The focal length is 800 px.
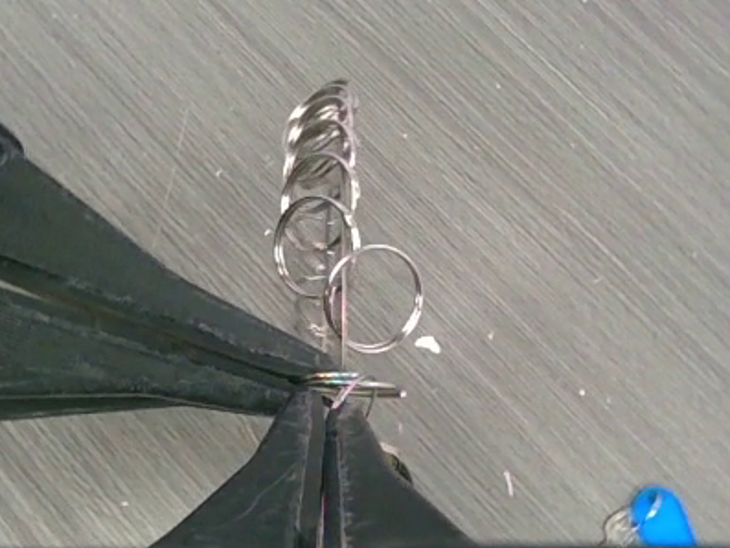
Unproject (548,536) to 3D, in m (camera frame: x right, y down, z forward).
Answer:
(0.073, 0.104, 0.311)

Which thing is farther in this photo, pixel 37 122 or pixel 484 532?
pixel 37 122

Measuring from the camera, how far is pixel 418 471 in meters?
0.31

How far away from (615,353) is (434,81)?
14.8cm

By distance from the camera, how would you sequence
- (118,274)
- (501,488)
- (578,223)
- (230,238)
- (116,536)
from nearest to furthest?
(118,274), (116,536), (501,488), (230,238), (578,223)

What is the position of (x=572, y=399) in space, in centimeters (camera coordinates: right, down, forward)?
(8.6, 5.3, 33.2)

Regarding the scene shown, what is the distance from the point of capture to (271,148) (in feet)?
1.16

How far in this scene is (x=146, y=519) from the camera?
0.965 feet

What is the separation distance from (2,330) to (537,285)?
0.27 meters

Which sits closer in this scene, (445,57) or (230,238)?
(230,238)

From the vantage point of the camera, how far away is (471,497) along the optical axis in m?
0.31

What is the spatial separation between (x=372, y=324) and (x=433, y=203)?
6.3 centimetres

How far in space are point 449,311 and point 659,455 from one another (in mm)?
105

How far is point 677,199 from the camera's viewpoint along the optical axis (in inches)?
14.58

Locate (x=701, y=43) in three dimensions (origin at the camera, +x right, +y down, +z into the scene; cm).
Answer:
(16.6, -11.3, 40.3)

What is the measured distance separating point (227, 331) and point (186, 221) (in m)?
0.21

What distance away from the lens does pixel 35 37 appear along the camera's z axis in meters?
0.36

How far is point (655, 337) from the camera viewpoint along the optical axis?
346mm

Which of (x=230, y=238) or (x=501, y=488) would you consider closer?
(x=501, y=488)

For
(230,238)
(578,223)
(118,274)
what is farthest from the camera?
(578,223)

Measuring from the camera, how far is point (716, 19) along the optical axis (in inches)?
16.08

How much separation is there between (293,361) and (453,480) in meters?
0.19

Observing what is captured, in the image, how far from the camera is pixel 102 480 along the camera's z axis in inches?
11.68
